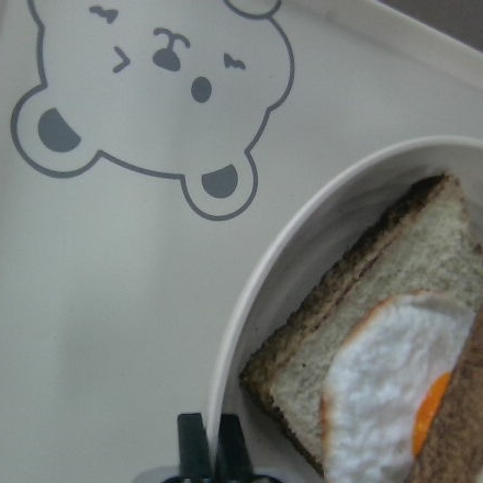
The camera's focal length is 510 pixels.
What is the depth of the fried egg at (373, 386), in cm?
15.7
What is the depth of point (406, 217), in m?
0.180
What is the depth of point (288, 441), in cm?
19.1
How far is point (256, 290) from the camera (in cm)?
16.9
